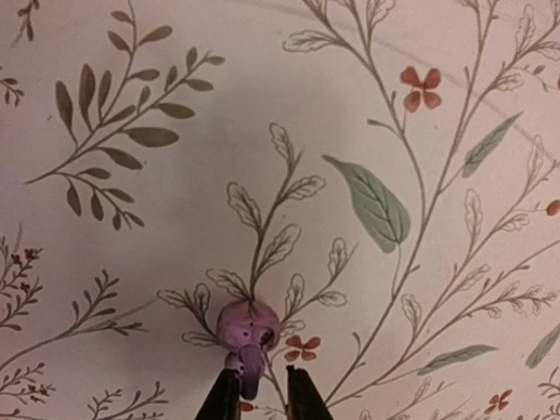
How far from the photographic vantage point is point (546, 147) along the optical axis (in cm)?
10.2

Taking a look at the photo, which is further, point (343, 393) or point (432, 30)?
point (343, 393)

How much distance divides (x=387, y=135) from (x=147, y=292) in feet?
0.272

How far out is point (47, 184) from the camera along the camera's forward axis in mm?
94

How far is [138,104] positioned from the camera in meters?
0.090

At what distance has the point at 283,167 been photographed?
3.84 inches

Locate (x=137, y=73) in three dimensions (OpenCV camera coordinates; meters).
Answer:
(-0.038, -0.036, 0.088)

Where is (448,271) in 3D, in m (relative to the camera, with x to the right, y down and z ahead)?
(0.055, 0.020, 0.110)

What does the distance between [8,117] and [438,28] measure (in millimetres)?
129

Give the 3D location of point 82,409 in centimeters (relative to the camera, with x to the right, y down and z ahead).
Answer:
(-7.7, 8.0, 11.8)

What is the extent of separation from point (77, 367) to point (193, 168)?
8.6 cm

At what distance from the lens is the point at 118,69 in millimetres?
87

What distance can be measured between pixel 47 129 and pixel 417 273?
119 mm

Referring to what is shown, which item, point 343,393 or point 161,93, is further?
point 343,393

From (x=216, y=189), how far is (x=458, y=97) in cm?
7.4

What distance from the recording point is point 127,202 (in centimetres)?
9.7

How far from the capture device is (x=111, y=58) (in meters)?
0.086

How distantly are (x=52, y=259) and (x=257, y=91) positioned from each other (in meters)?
0.081

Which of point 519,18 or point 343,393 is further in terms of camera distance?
point 343,393

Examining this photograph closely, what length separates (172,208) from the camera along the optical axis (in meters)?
0.098

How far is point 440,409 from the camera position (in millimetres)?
129
